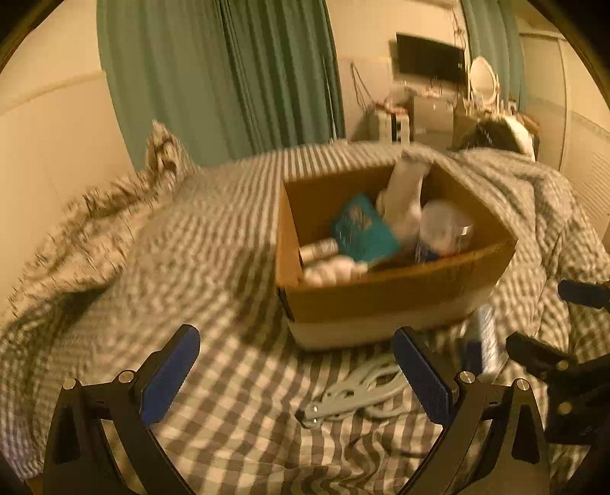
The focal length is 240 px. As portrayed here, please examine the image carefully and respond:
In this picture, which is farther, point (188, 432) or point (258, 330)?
point (258, 330)

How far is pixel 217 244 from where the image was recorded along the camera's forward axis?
357 mm

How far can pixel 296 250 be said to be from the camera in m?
0.289

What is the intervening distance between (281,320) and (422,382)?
183 mm

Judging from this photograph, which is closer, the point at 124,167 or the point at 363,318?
the point at 363,318

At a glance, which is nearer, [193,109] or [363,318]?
[363,318]

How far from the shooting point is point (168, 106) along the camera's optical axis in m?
0.794

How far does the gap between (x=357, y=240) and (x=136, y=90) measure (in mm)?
992

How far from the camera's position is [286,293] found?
0.154 meters

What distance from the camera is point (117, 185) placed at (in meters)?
0.436

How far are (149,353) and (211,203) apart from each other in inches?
14.20

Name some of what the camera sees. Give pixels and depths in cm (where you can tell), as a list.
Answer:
- open cardboard box (381, 300): 15.9 cm
- white coiled cable (362, 392)
- checked bedcover (228, 399): 13.6 cm
- teal packet (362, 228): 28.1 cm

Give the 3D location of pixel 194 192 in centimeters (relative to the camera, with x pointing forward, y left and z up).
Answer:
(52.8, 25.2, 16.9)

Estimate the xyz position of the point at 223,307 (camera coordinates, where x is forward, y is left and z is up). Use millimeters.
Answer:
(222, 71, -46)

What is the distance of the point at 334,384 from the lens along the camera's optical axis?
187 mm

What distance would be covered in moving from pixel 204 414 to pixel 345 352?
146mm

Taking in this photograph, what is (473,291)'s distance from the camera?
6.45 inches

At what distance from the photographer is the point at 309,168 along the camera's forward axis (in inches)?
20.43
